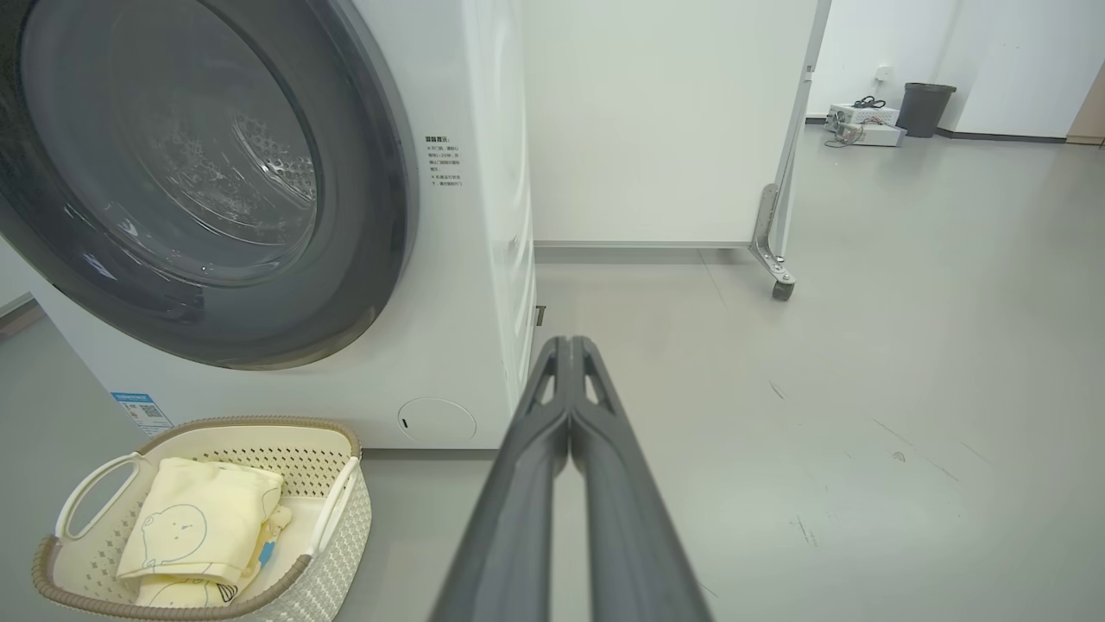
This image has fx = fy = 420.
The camera depth at the dark bin is 7ft.
As the crow flies, the dark bin to the wheeled white partition is 8ft.
